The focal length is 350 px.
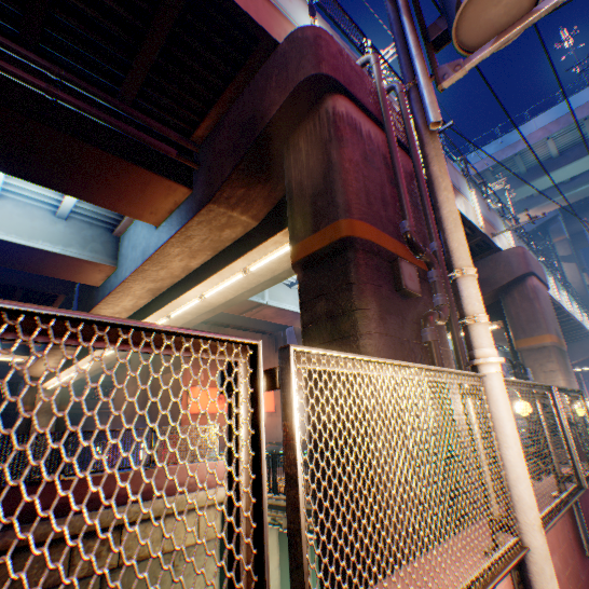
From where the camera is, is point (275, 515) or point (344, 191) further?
point (275, 515)

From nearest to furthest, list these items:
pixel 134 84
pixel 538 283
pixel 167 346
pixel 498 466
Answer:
pixel 167 346 < pixel 498 466 < pixel 134 84 < pixel 538 283

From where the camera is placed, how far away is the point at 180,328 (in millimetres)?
1012

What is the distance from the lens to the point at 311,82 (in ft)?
21.0

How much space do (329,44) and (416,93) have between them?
4057 millimetres

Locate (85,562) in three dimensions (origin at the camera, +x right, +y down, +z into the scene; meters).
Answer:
(-5.43, 6.98, 8.83)

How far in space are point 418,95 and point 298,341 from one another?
22001 millimetres

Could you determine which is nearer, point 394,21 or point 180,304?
point 394,21

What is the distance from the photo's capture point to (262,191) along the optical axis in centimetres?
814

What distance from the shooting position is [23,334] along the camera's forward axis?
0.78 m

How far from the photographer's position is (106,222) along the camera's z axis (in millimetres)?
12610

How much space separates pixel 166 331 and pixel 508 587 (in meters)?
3.02

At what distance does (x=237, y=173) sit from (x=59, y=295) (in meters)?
15.3

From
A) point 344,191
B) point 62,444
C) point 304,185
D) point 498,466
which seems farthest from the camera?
point 304,185

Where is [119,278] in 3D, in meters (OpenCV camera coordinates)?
(-6.03, -0.52, 11.96)

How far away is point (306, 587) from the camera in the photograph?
3.37 ft

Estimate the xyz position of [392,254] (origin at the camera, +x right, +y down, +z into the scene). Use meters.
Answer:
(1.72, -0.70, 6.10)

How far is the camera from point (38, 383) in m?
0.77

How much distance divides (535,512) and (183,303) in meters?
11.3

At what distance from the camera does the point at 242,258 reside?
9304mm

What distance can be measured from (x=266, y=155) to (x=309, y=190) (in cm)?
172

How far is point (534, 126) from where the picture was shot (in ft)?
104
